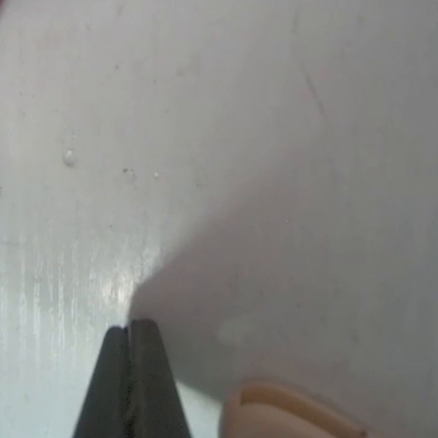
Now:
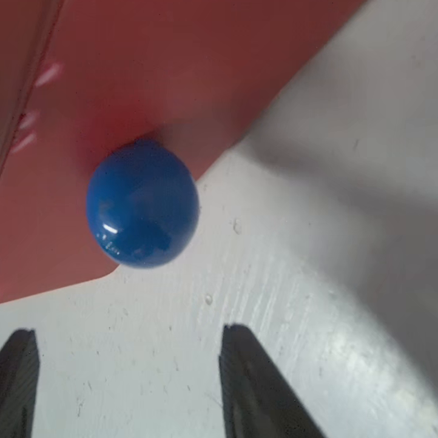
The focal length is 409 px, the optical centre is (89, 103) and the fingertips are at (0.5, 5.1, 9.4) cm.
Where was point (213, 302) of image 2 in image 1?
out of view
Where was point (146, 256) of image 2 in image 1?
out of view
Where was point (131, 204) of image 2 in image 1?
out of view
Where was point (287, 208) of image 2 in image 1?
out of view
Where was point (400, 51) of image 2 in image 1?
[6, 107]
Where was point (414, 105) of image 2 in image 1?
[26, 152]
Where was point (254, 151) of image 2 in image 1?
out of view
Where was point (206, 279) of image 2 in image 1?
out of view
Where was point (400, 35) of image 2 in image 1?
[3, 93]
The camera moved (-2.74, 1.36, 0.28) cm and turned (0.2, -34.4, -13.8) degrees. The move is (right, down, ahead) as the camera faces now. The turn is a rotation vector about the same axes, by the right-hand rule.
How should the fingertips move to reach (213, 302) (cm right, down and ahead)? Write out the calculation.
In image 1: out of view, so can't triangulate
Estimated depth ≈ 13.6 cm
Right of the camera ≈ 4.1 cm
Down from the camera ≈ 6.2 cm
From the fingertips = (right, down, depth) - fingertips = (4.1, 6.2, 13.6) - (0.5, 5.1, 9.4) = (3.6, 1.1, 4.2) cm
Between the fingers? no
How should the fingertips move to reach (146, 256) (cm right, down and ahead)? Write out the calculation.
In image 1: out of view, so can't triangulate
Estimated depth ≈ 9.8 cm
Right of the camera ≈ 1.3 cm
Down from the camera ≈ 3.4 cm
From the fingertips = (right, down, depth) - fingertips = (1.3, 3.4, 9.8) - (0.5, 5.1, 9.4) = (0.8, -1.7, 0.4) cm
Between the fingers? maybe
